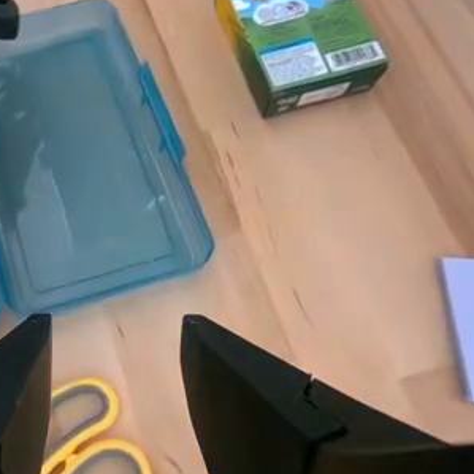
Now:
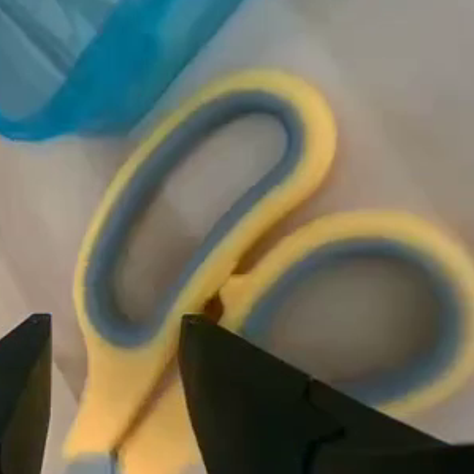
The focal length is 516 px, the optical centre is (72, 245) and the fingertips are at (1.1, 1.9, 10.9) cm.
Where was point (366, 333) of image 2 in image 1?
out of view
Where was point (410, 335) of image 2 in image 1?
out of view
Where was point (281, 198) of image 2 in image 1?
[97, 427]
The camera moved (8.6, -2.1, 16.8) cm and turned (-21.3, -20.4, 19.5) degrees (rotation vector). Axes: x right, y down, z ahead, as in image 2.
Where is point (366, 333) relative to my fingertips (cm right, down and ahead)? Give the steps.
Match in image 1: out of view, so can't triangulate
Estimated depth ~ 10.0 cm
Right of the camera = (x - centre x) * depth / focal length = (366 - 72) * 10.0 / 516 = 5.7 cm
Down from the camera = (y - centre y) * depth / focal length = (333 - 245) * 10.0 / 516 = 1.7 cm
From the fingertips = (right, down, depth) - fingertips = (5.7, 1.7, 10.0) - (1.1, 1.9, 10.9) = (4.6, -0.2, -0.9) cm
If I closed now, would that point be between the fingertips? maybe
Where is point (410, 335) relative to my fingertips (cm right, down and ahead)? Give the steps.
Match in image 1: out of view, so can't triangulate
Estimated depth ~ 9.6 cm
Right of the camera = (x - centre x) * depth / focal length = (410 - 72) * 9.6 / 516 = 6.3 cm
Down from the camera = (y - centre y) * depth / focal length = (335 - 245) * 9.6 / 516 = 1.7 cm
From the fingertips = (right, down, depth) - fingertips = (6.3, 1.7, 9.6) - (1.1, 1.9, 10.9) = (5.2, -0.2, -1.3) cm
If I closed now, would that point be between the fingertips? no
